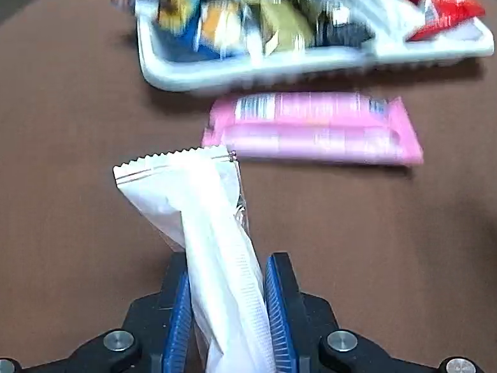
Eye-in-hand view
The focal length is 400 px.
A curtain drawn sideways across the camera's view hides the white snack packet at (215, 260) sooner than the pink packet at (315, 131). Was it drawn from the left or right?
Left.

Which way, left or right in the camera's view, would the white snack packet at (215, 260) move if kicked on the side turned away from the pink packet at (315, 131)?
Right.

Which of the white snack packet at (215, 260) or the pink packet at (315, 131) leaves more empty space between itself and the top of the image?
The white snack packet.

